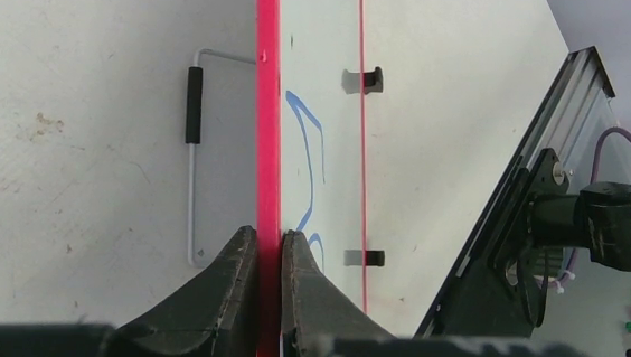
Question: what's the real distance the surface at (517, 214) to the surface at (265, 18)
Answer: Straight line: 51.4 cm.

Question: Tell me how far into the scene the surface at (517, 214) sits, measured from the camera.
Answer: Approximately 57.5 cm.

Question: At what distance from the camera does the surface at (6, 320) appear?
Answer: The camera is 25.5 cm from the surface at (6, 320).

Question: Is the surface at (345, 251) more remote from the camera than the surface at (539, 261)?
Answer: no

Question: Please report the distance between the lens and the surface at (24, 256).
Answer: Close to 26.2 cm.

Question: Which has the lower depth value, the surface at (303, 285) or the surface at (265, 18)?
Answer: It looks like the surface at (303, 285) is nearer.

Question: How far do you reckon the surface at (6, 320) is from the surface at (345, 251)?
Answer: Estimated: 24.9 cm.

